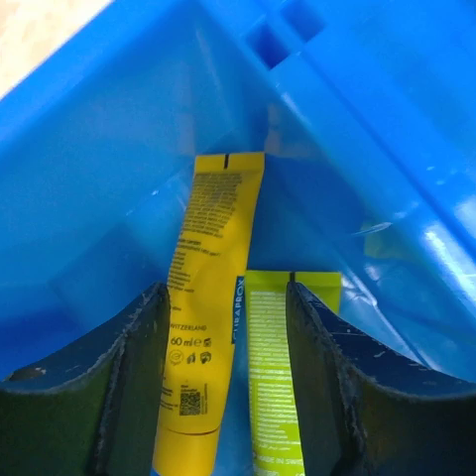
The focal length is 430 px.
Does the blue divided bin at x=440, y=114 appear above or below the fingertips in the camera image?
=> above
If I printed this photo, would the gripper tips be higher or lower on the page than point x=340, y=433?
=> higher
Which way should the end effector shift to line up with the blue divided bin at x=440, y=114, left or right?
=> right
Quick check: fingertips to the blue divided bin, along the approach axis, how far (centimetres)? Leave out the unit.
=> 9.5
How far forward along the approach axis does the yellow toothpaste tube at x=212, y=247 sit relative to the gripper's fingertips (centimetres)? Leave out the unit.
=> 3.3
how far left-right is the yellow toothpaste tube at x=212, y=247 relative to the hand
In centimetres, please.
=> left: 0.6
